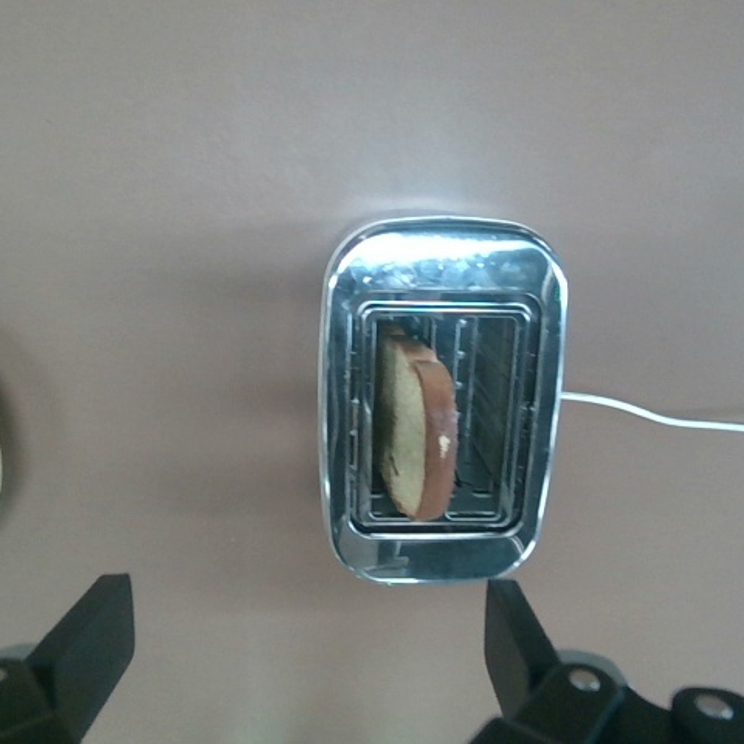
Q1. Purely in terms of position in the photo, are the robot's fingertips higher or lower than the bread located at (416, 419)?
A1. The robot's fingertips are lower in the photo.

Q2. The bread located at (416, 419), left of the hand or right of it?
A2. Pretty sure it's right.

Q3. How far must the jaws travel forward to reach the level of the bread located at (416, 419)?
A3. Close to 18.9cm.

